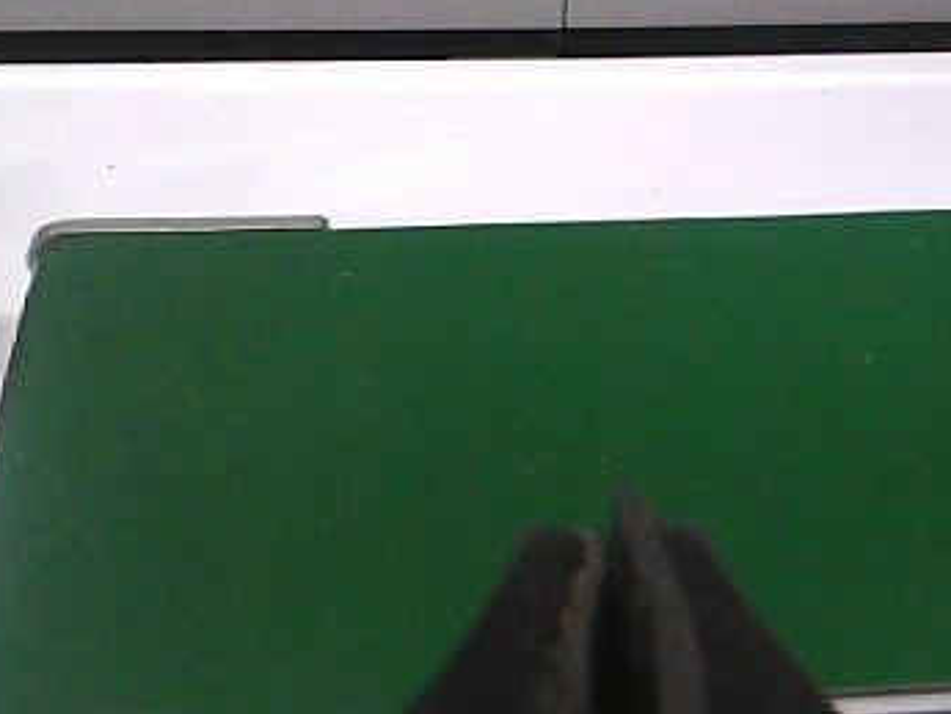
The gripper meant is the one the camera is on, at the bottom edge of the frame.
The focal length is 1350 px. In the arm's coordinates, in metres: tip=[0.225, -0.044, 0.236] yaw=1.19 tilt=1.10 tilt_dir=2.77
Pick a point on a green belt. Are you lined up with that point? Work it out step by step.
Green belt: at (767, 420)
Where the gripper would land if lowered vertically: below the picture
Offset right in the picture: about 0.045 m
Offset up in the picture: about 0.159 m
Picture right, in the arm's axes = (cos(yaw), sin(yaw)) = (cos(1.19), sin(1.19)) = (0.372, 0.928)
Picture up, in the arm's axes = (-sin(yaw), cos(yaw)) = (-0.928, 0.372)
Move = offset right * picture right + offset up * picture up = 0.045 * (0.372, 0.928) + 0.159 * (-0.928, 0.372) = (-0.131, 0.101) m
New position = tip + move = (0.225, -0.044) + (-0.131, 0.101) = (0.094, 0.057) m
Length of the move = sqrt((-0.131)^2 + 0.101^2) = 0.165 m
Lined up (within 0.02 m)? 0.165 >= 0.02, so no
